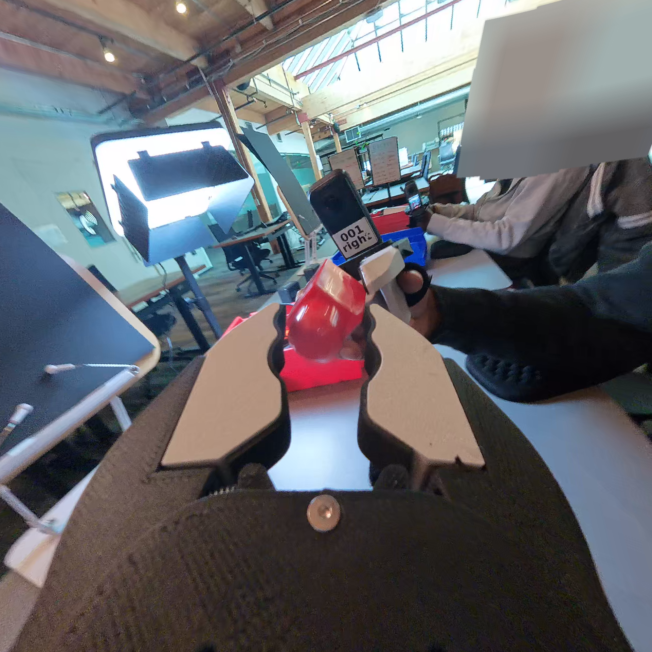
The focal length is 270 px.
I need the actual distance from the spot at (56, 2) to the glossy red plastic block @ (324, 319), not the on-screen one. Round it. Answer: Roughly 451 cm.
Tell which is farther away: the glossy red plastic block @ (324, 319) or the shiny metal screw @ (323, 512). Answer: The glossy red plastic block.
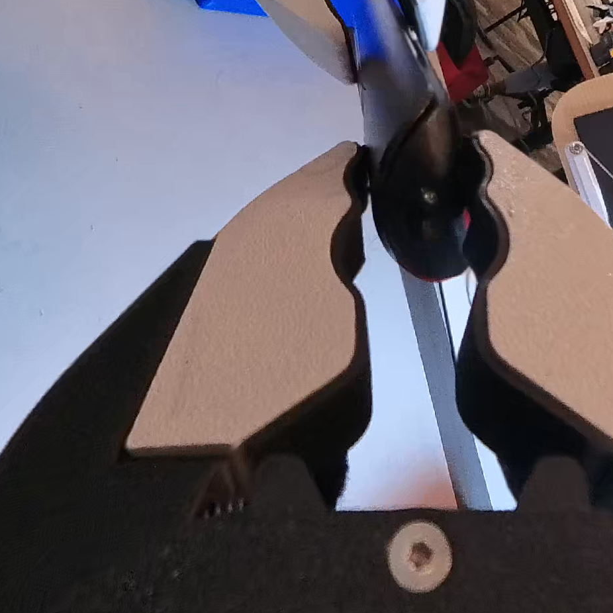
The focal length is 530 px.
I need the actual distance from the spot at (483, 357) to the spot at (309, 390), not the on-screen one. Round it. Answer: Roughly 2 cm.
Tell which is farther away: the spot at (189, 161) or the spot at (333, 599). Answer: The spot at (189, 161).
